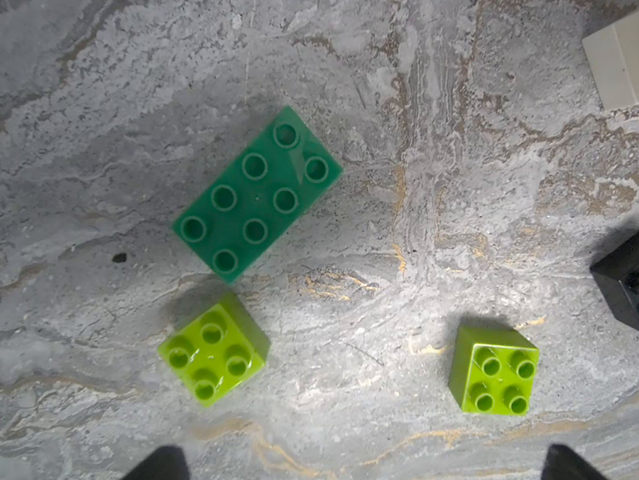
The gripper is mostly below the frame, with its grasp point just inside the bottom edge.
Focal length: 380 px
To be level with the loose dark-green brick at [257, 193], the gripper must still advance 80 mm.
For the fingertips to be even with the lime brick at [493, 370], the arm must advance 66 mm.
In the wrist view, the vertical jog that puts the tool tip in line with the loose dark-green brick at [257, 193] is 41 mm up.
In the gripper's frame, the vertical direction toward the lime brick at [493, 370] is down.
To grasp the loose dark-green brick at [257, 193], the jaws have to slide left.
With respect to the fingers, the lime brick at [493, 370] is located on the right.
